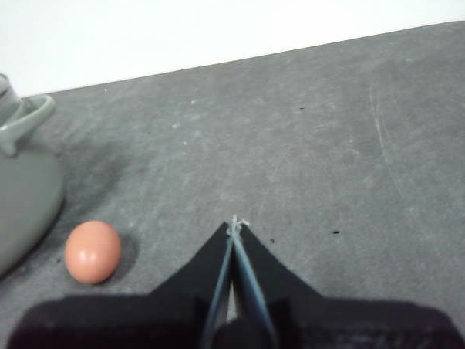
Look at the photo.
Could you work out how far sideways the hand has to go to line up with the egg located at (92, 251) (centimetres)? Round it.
Left: 11cm.
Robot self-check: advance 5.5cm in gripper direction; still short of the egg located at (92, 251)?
Yes.
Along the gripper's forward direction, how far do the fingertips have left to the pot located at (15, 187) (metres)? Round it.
0.16m.
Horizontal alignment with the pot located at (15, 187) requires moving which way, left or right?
Left.
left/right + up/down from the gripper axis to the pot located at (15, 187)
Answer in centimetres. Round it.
Left: 19cm, then down: 5cm.
